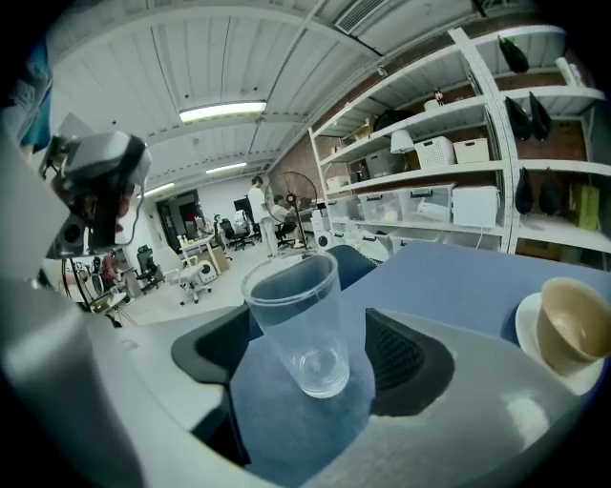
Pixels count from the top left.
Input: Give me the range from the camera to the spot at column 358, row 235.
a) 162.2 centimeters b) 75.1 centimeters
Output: a)
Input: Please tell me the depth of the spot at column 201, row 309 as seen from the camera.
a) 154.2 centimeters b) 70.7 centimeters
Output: a)
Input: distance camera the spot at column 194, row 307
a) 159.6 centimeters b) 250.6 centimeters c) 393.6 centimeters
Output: a)
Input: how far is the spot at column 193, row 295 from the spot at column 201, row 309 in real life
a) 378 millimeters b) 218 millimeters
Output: a)
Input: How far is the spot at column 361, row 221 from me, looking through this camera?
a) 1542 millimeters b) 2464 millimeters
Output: a)
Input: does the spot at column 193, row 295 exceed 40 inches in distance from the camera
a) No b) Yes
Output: b)
